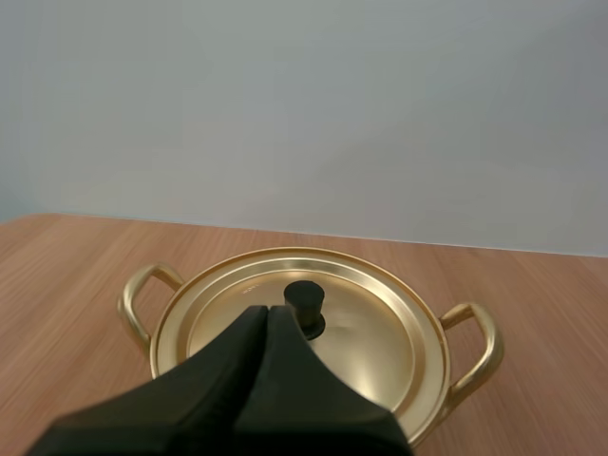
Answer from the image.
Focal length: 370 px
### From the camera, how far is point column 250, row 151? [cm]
39.7 centimetres

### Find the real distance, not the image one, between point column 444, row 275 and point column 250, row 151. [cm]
24.7 centimetres

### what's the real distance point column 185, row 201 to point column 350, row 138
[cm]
20.2 centimetres

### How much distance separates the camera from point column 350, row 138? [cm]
38.7 centimetres

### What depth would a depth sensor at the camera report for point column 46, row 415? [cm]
23.2 centimetres

